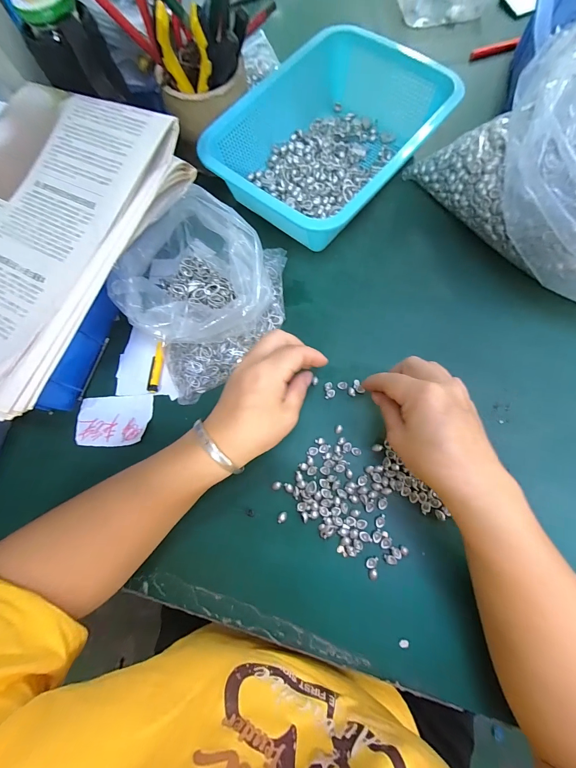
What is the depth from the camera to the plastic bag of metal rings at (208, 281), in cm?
31.7
